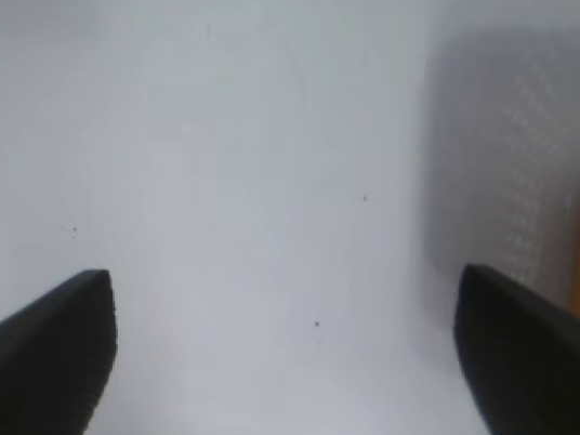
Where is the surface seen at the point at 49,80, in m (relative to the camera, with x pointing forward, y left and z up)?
(0.295, 0.128, 0.073)

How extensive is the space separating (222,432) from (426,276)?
0.155 metres

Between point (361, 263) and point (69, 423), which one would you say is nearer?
point (69, 423)

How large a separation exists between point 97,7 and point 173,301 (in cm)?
16.6

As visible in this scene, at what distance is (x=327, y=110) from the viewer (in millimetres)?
304

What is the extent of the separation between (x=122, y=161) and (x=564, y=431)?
0.872 ft

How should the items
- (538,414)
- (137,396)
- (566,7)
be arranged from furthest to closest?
1. (137,396)
2. (566,7)
3. (538,414)

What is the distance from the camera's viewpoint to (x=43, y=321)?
3.70 inches

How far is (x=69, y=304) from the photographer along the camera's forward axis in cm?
10.2

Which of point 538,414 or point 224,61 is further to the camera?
point 224,61

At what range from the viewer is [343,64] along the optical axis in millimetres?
298

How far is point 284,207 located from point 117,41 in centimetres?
12.6

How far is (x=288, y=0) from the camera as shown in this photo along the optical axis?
29.0 centimetres

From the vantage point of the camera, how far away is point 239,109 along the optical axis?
302mm

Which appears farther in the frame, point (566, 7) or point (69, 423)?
point (566, 7)

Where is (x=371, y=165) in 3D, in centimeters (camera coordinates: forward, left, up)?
(31.2, -4.6, 2.9)

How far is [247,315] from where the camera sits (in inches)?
12.98

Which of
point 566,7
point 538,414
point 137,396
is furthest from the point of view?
point 137,396

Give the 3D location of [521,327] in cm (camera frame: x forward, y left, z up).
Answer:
(9.7, -3.9, -1.9)

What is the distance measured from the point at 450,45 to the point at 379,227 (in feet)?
0.351

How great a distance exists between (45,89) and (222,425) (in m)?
0.219

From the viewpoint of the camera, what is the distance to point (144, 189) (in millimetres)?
310

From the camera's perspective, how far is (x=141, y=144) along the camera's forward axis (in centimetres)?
30.5
